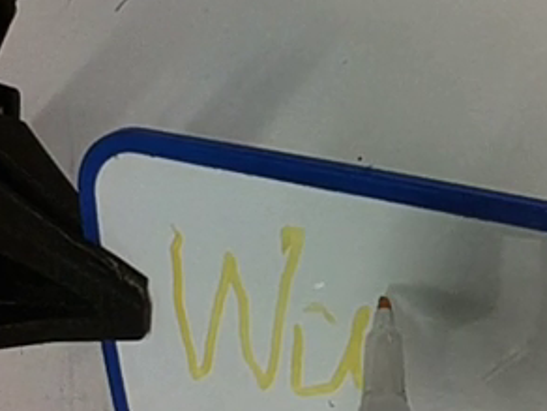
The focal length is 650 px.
For the point at 450,0 and the point at 162,396, which is farther from the camera? -> point at 450,0
Which is farther from the spot the photo was taken from, the point at 439,368 or the point at 102,381? -> point at 102,381
For this image, determine the depth of the point at 59,68. Measure in cm. -> 49.7
Checking: how far is the point at 133,211 from my camera right now? Measure in cm. -> 17.5
What's the straight distance from the point at 439,368 over to the point at 424,241? Measure in cm. -> 3.6
